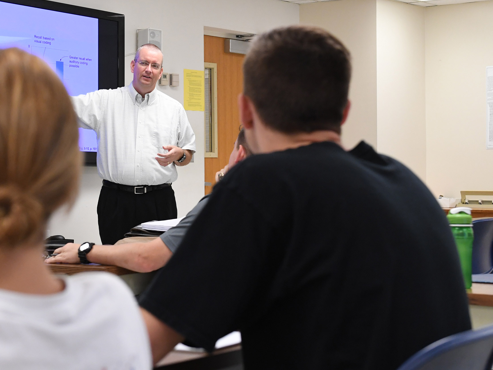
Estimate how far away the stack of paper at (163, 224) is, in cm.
553.2
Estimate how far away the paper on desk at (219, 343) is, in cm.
326.6
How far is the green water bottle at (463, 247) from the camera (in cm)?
506.4
